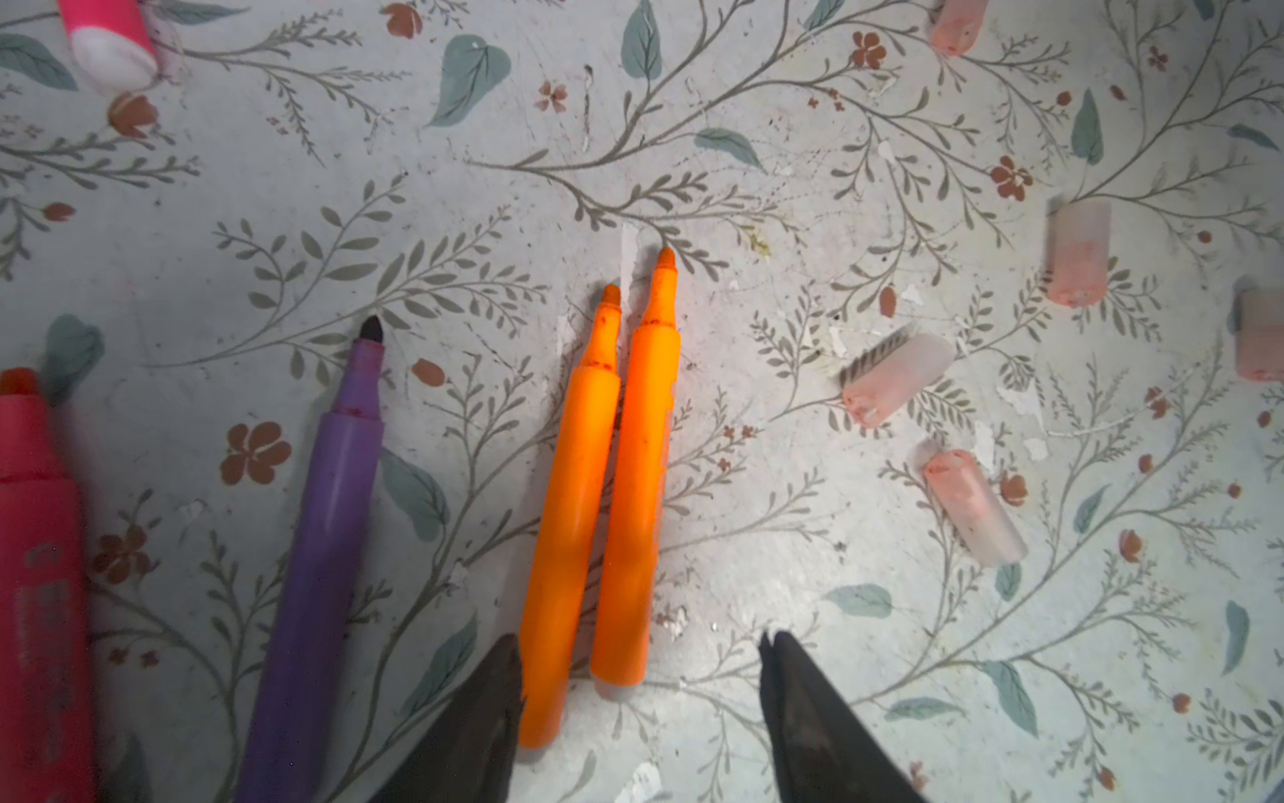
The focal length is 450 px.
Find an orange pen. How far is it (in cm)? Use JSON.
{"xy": [622, 640], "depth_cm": 12.1}
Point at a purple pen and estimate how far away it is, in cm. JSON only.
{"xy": [305, 648], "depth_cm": 10.9}
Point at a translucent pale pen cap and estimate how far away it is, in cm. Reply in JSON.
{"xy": [956, 480], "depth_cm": 14.9}
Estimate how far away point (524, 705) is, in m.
0.115
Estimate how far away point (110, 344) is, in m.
0.117
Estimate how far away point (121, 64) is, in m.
0.117
